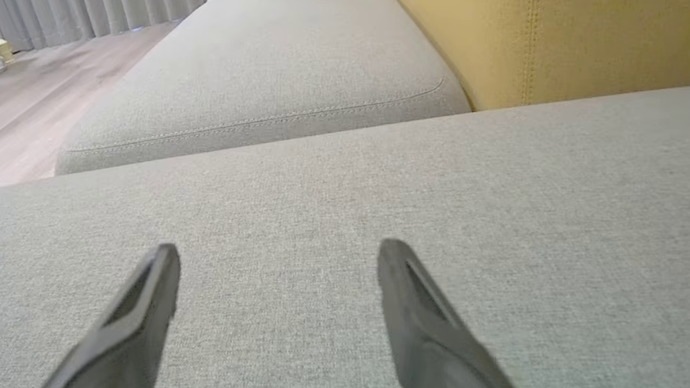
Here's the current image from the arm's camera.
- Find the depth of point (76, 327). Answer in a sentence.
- From the look of it, point (76, 327) is 23.0 cm from the camera.
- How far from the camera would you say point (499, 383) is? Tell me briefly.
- Looking through the camera, point (499, 383) is about 7.4 cm away.
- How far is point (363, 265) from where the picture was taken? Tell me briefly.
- The distance between the lens and point (363, 265) is 24.7 cm.
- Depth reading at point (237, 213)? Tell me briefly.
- The distance from the camera to point (237, 213) is 30.6 cm.
